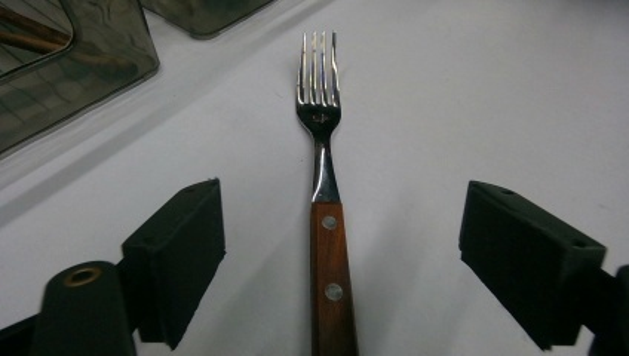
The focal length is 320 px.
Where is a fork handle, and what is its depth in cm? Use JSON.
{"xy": [338, 340], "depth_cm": 9.1}
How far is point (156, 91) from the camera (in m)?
0.172
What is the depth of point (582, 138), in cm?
18.7
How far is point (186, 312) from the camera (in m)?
0.070
